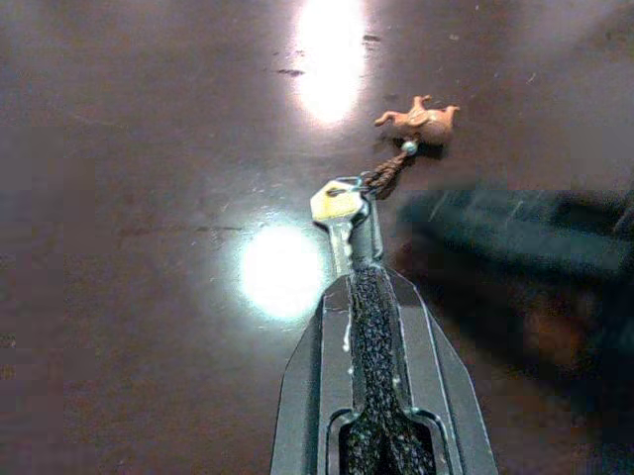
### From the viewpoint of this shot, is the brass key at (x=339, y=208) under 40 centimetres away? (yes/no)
yes

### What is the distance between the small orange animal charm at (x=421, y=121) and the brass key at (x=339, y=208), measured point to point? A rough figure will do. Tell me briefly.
approx 6 centimetres

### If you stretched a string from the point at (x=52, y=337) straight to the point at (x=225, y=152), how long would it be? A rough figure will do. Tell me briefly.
Straight line: 11 centimetres.

